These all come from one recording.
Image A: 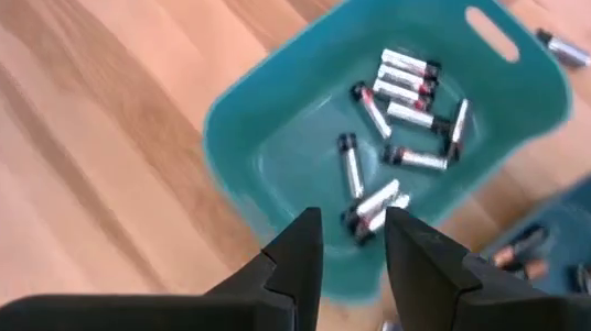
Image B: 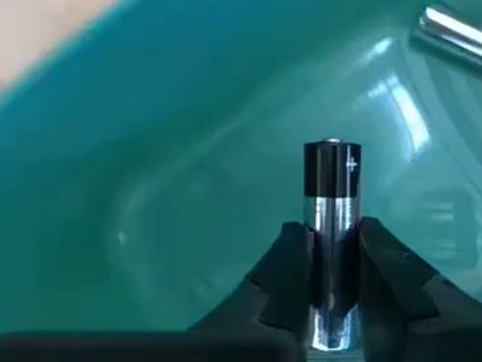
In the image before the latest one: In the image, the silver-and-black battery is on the right.
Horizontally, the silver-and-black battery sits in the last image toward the right.
